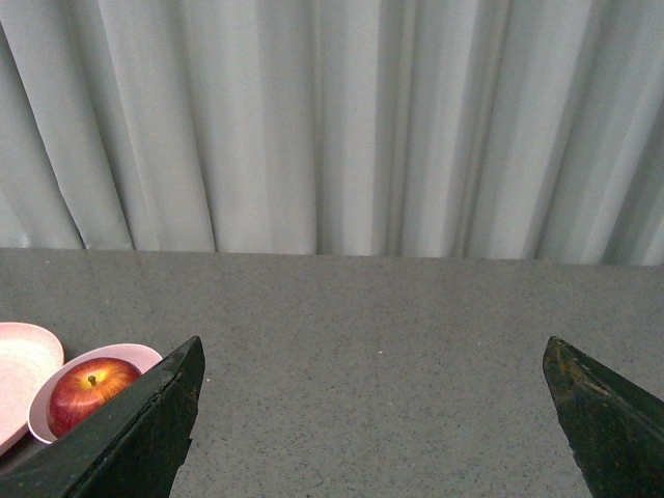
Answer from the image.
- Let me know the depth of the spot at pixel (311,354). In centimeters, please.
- Approximately 50.3 cm.
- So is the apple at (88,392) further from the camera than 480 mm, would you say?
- No.
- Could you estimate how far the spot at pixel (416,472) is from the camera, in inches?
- Approximately 14.7 in.
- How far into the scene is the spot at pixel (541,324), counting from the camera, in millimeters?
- Approximately 549 mm.
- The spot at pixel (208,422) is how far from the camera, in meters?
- Approximately 0.421 m.
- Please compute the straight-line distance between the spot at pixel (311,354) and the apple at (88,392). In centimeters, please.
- Approximately 23.7 cm.
